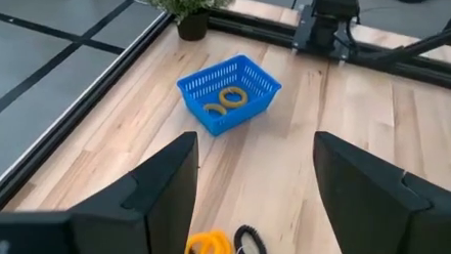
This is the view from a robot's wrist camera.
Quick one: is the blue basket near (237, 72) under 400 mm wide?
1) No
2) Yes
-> 2
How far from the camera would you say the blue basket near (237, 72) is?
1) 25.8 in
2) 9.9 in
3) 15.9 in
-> 1
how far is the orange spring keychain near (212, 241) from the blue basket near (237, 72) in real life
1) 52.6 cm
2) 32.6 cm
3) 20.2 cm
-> 2
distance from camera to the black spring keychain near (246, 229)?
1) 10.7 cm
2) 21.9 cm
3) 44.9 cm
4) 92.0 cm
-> 3
